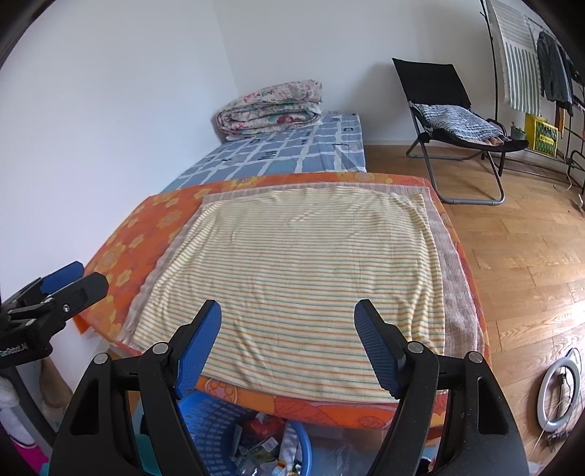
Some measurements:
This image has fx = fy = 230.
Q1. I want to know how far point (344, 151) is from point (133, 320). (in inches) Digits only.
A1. 35.4

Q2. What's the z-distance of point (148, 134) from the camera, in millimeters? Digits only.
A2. 898

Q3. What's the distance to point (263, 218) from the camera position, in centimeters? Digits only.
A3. 52.3

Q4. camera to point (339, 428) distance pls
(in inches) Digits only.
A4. 7.9

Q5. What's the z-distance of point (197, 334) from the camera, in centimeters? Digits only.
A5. 8.3

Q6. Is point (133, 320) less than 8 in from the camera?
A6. no

